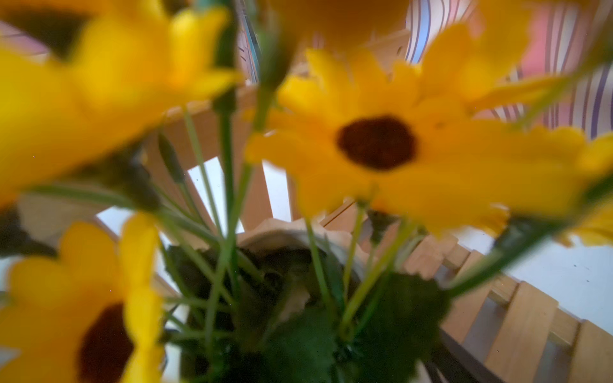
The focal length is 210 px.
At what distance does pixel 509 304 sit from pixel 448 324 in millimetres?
49

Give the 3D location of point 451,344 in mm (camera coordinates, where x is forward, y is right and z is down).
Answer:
(70, 51, 47)

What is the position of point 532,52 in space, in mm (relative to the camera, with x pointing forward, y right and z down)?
(281, 310, -170)

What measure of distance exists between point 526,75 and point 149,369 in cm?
46.1

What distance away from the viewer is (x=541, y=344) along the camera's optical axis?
0.13 meters

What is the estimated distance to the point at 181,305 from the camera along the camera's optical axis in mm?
83

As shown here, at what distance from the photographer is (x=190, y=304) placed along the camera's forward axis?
0.07 m

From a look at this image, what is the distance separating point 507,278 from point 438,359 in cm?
14.1

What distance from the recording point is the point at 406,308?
0.190 ft

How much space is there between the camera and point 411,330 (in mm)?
56

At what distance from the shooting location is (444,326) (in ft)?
0.46

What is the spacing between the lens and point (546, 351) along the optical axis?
133 millimetres

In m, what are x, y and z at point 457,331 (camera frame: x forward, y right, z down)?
(0.136, 0.103, 0.083)

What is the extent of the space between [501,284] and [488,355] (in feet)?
0.17

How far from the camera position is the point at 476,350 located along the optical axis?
13.3 cm

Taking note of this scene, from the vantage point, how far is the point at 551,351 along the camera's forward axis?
0.437ft

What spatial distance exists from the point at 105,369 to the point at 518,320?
0.21m
